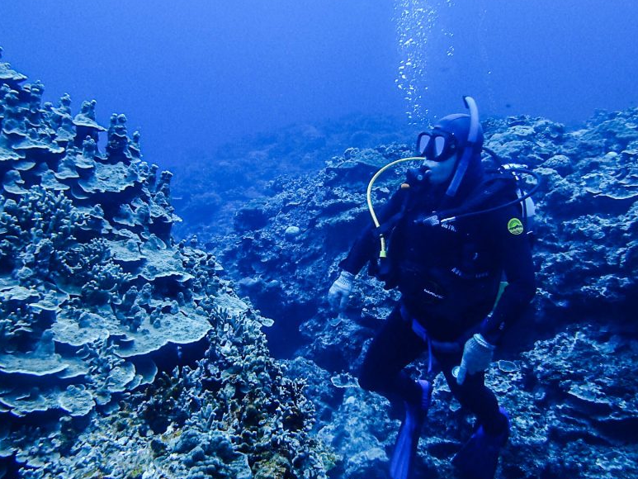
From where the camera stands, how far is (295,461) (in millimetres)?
2709

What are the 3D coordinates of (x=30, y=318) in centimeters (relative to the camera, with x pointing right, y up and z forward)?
(-236, -65, 322)

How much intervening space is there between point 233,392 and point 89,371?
1262 mm

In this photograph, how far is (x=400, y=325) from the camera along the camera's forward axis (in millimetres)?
4465

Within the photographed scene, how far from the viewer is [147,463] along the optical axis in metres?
2.47

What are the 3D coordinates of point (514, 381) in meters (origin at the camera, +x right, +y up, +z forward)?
(2.55, -1.85, 5.30)

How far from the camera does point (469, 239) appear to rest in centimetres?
372

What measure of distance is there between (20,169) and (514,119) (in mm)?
12443

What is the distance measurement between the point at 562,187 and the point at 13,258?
8.26 meters

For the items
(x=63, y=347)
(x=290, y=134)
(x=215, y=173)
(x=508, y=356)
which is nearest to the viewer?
(x=63, y=347)

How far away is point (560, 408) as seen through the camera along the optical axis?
4759 millimetres

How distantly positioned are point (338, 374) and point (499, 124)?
9.62 meters

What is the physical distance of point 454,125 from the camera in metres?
3.87

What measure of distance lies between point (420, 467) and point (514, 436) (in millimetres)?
1185

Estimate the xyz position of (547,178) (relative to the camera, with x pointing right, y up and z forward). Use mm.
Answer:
(4312, 1138, 7799)

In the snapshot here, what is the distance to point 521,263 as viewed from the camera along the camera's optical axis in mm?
3523

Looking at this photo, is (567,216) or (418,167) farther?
(567,216)

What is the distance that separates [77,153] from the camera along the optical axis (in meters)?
5.81

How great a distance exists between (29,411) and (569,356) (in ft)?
18.8

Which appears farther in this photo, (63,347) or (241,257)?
(241,257)

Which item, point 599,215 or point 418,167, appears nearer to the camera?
point 418,167

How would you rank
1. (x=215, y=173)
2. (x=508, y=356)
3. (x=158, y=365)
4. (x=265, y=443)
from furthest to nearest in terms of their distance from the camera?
(x=215, y=173) > (x=508, y=356) > (x=158, y=365) > (x=265, y=443)

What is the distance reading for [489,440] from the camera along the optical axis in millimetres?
4238
